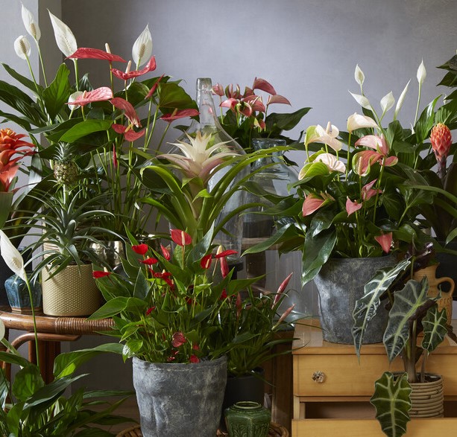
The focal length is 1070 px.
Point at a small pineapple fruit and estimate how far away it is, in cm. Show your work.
Pixel: (65, 165)
Edges: (62, 143), (67, 184)
Span in pixels = √((67 - 62)² + (184 - 143)²) = 41 px
Real span ≈ 10.0 cm
Depth = focal length · real span / span in pixels = 1070 · 10.0 / 41 = 261.0 cm
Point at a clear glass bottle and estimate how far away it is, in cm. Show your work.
Pixel: (231, 146)
Edges: (200, 77), (238, 268)
Span in pixels = √((238 - 200)² + (268 - 77)²) = 195 px
Real span ≈ 49.8 cm
Depth = focal length · real span / span in pixels = 1070 · 49.8 / 195 = 273.3 cm
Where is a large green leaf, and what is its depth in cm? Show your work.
Pixel: (373, 299)
Edges: (355, 352), (403, 260)
Span in pixels = √((403 - 355)² + (352 - 260)²) = 104 px
Real span ≈ 21.9 cm
Depth = focal length · real span / span in pixels = 1070 · 21.9 / 104 = 225.3 cm
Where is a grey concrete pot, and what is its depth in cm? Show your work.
Pixel: (345, 296)
Edges: (345, 343), (351, 258)
Span in pixels = √((351 - 345)² + (343 - 258)²) = 85 px
Real span ≈ 19.0 cm
Depth = focal length · real span / span in pixels = 1070 · 19.0 / 85 = 239.2 cm
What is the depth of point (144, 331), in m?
2.261
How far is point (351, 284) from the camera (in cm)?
237.0
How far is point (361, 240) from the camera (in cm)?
236.5
